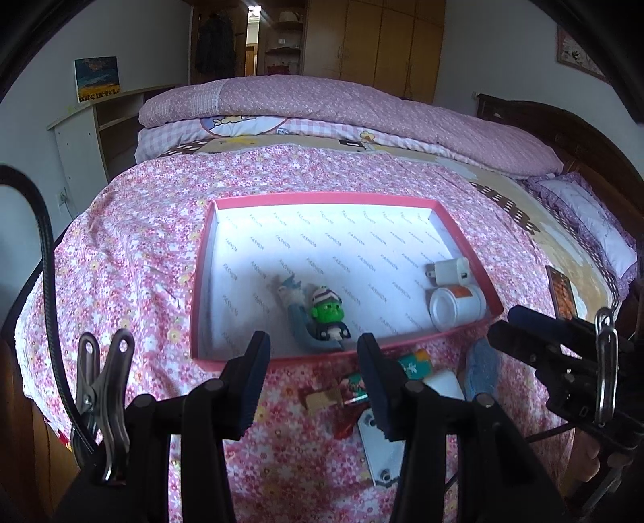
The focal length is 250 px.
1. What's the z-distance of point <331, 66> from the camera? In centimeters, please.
196.2 centimeters
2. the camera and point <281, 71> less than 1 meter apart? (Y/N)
N
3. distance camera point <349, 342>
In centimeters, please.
19.3 centimeters
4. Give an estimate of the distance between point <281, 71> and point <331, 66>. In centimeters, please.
64.4 centimeters
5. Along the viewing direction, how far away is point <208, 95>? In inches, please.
22.2 inches
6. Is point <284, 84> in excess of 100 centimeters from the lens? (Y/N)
N
